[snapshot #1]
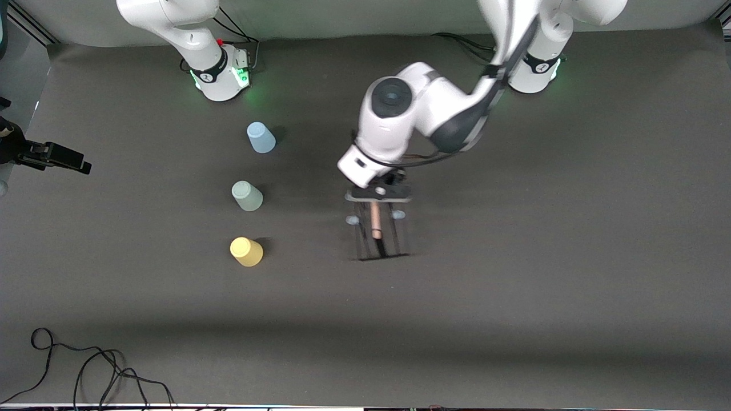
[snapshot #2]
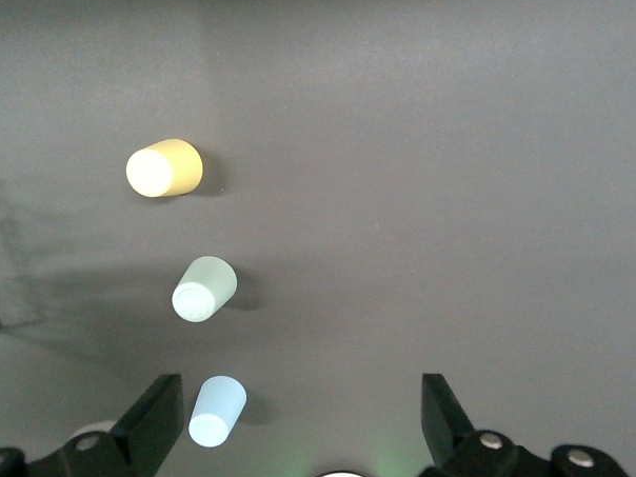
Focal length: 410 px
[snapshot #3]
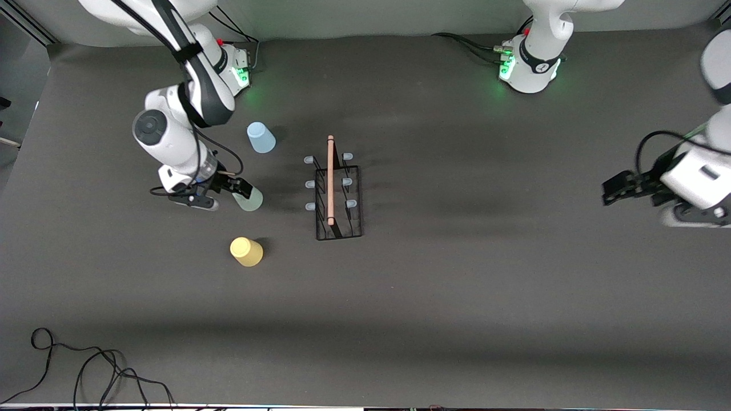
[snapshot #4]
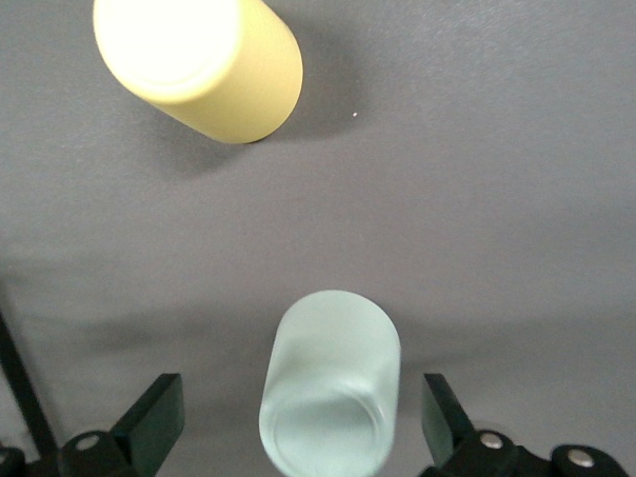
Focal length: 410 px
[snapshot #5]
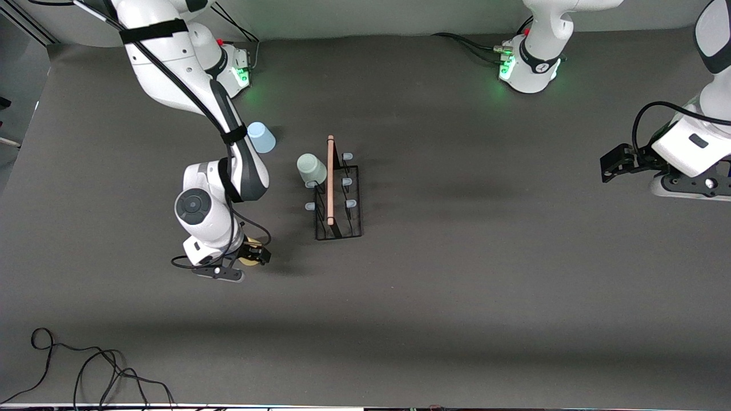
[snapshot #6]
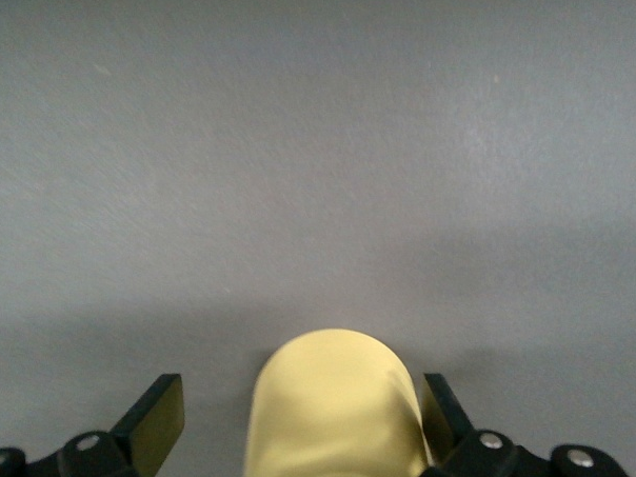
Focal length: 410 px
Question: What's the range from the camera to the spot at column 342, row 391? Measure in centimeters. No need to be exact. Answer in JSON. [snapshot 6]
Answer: {"result_cm": 14}

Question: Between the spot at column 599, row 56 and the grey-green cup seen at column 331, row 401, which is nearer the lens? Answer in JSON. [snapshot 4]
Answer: {"result": "grey-green cup seen at column 331, row 401"}

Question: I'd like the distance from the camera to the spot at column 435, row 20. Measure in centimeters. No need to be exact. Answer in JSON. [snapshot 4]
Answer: {"result_cm": 22}

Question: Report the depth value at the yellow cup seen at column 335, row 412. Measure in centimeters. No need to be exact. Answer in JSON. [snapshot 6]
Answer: {"result_cm": 13}

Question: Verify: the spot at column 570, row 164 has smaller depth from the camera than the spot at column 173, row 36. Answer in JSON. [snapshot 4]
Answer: {"result": false}

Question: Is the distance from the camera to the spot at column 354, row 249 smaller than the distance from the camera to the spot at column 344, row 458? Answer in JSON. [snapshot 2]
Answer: {"result": true}

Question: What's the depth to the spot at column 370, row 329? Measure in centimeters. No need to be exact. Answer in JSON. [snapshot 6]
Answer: {"result_cm": 19}

